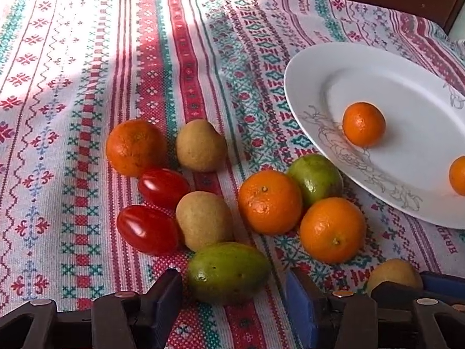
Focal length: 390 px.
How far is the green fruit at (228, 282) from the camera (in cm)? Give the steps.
True size ~ 2.7 cm
Endpoints: (228, 242), (228, 305)
Apparent size = 305 - 242 = 63 px
Distance = focal length * true size / apparent size = 390 * 2.7 / 63 = 16.7 cm
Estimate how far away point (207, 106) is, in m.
0.250
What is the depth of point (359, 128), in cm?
23.8
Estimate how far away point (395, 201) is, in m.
0.212
